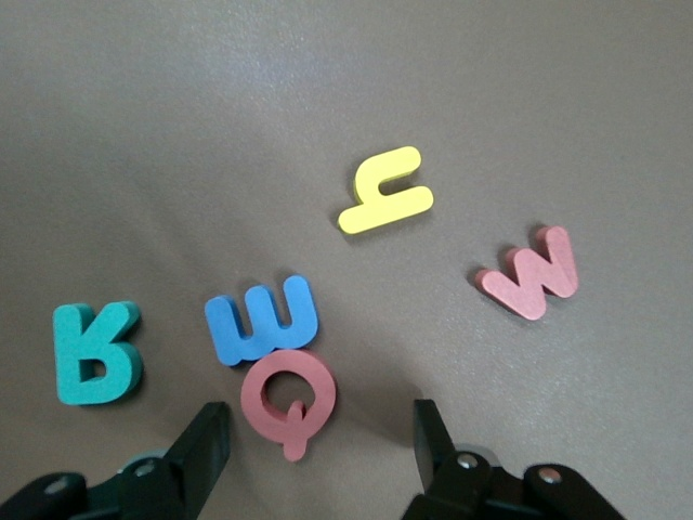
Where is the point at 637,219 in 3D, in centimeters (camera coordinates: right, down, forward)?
(10.9, -1.6, 15.8)

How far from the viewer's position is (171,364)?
0.497 feet

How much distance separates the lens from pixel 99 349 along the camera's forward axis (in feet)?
0.467

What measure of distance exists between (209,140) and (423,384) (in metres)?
0.119

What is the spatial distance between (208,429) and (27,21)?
15.7 cm

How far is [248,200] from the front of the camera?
0.499ft

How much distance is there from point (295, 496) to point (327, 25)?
17.4 centimetres

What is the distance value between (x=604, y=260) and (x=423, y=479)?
104mm

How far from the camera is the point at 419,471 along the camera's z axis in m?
0.145

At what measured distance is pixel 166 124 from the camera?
0.151 meters

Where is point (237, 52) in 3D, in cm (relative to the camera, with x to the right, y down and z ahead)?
(-4.1, -7.6, 15.2)

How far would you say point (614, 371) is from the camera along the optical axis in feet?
0.517

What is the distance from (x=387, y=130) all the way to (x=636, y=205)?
0.324ft

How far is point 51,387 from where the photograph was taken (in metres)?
0.150

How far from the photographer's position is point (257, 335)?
0.474ft

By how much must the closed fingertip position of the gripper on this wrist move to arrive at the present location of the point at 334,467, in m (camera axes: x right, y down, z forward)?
(0.005, 0.016, -0.010)

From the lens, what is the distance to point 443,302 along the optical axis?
155 mm

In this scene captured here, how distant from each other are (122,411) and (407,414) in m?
0.104

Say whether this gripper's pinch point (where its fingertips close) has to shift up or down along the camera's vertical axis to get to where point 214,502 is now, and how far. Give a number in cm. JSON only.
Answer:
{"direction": "down", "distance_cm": 2.9}

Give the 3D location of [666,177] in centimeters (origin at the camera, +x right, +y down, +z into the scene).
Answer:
(12.1, -3.2, 15.8)

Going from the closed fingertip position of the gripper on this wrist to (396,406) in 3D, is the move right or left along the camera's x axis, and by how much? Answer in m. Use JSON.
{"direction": "right", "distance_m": 0.029}

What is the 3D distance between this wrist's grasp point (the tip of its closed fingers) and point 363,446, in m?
0.021
